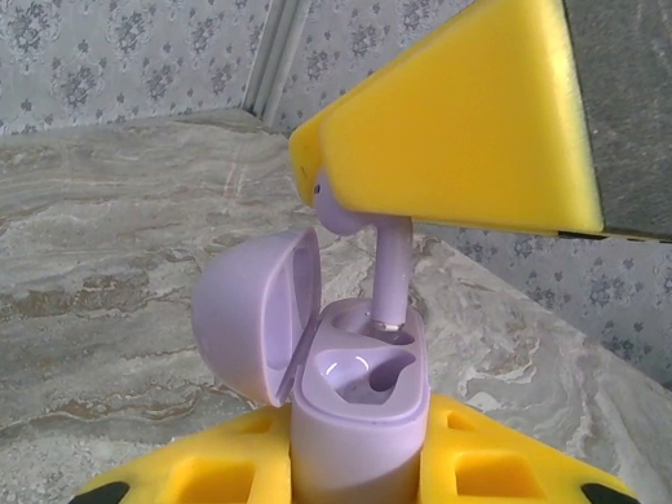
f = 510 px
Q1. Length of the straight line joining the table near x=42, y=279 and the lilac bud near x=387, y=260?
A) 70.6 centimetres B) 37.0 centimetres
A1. B

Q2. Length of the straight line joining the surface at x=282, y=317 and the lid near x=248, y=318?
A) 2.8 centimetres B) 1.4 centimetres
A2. B

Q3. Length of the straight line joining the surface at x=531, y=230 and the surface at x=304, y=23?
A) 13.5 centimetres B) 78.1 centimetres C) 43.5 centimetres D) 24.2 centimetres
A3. B

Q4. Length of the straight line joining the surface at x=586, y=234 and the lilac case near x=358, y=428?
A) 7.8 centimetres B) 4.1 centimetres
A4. B

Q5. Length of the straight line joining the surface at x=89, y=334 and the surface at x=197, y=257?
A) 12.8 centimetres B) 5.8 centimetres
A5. A

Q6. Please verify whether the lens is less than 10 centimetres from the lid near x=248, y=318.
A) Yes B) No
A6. A

